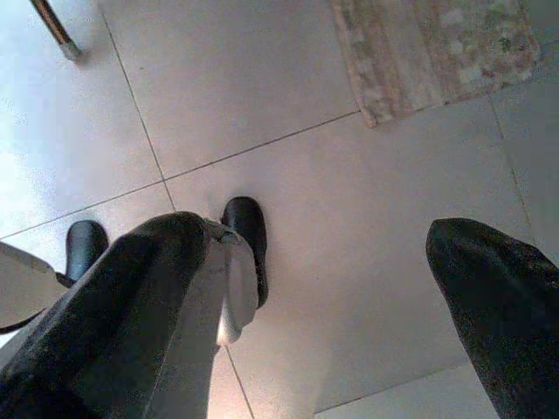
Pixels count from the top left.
What's the distance to the tiled floor @ column 332, row 131 from the camera position (mm)?
600
What's the depth of the spot at pixel column 168, row 65 in this frame (mm)?
582
In this picture, how far from the camera is the spot at pixel column 219, row 137 (mm)?
595
From the camera, how far is the spot at pixel column 55, row 259 (mm)?
611
Estimate the distance between the camera and the spot at pixel column 197, row 373. Report lengths in mm.
97
The spot at pixel column 486, row 135 is how far from the camera (mm)?
608
does the spot at pixel column 188, row 165 exceed 300 mm in distance from the camera
Answer yes or no.
yes
depth of the spot at pixel column 441, row 88
Report lengths in mm.
602
